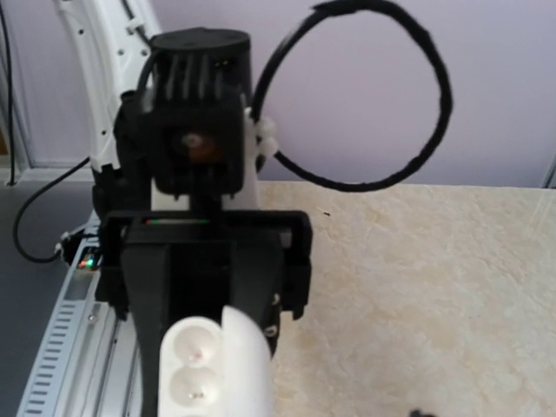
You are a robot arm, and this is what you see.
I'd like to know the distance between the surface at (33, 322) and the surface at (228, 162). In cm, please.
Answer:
About 44.8cm.
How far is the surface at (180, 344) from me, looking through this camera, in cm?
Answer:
About 14.7cm.
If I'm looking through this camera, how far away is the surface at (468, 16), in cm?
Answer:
About 63.6cm.
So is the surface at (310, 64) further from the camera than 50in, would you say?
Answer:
No.
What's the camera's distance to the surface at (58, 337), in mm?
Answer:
About 467mm.
